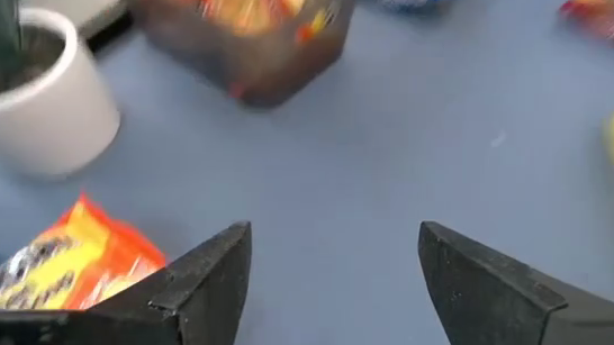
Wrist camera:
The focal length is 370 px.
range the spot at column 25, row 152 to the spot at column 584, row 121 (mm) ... 419
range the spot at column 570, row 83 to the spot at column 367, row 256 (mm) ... 255
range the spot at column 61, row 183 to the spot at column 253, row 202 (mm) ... 142
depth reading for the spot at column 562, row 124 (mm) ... 296
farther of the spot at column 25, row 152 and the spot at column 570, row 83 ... spot at column 570, row 83
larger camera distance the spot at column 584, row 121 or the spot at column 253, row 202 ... spot at column 584, row 121
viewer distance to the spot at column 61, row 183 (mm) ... 261
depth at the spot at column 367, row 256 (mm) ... 231
